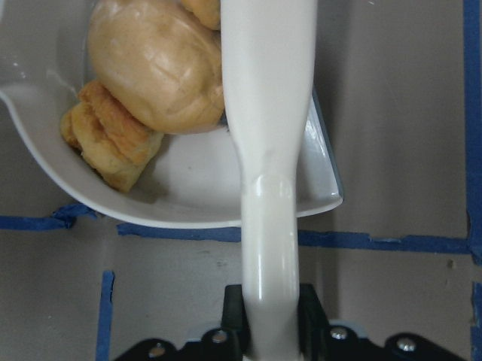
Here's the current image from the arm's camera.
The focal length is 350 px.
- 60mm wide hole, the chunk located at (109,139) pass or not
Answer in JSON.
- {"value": true}
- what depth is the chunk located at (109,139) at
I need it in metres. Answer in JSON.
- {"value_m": 0.210}
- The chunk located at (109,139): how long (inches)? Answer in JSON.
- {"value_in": 2.3}
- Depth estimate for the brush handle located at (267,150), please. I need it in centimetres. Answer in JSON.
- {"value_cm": 14.5}
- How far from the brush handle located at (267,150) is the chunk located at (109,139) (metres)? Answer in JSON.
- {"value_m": 0.112}
